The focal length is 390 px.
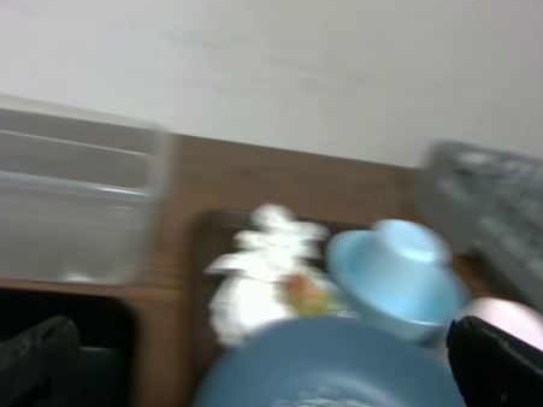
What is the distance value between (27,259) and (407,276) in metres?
0.293

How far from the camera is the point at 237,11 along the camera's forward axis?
51.9cm

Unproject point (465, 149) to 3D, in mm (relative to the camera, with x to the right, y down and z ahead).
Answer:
(305, -85, 620)

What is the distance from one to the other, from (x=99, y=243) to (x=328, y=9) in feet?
1.489

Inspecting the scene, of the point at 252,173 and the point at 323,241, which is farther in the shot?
the point at 252,173

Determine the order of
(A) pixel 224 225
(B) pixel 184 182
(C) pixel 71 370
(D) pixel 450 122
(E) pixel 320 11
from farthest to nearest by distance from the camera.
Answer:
(D) pixel 450 122 > (E) pixel 320 11 > (B) pixel 184 182 > (A) pixel 224 225 > (C) pixel 71 370

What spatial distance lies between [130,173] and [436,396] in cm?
32.5

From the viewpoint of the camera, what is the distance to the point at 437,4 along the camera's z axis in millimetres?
592

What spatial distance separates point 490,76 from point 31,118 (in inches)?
27.87

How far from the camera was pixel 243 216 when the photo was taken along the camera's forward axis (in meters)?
0.445

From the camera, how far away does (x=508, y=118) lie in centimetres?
75.0

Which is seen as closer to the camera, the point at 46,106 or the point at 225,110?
the point at 46,106

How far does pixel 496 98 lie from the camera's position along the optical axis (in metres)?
0.716

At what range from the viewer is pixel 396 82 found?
0.642 meters

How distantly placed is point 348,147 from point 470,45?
25.6 cm

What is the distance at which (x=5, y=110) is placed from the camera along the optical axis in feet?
1.092

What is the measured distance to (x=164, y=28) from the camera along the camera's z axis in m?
0.505

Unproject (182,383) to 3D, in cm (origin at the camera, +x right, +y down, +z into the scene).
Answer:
(-6.0, 12.1, 26.2)

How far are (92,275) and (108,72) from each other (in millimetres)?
321

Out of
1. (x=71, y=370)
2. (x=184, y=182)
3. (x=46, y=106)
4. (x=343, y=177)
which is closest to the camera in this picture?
(x=71, y=370)

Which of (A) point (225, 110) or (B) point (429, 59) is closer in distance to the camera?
(A) point (225, 110)

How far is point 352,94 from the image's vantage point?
632mm

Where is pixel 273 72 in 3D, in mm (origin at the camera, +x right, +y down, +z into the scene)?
(3, -194, 577)
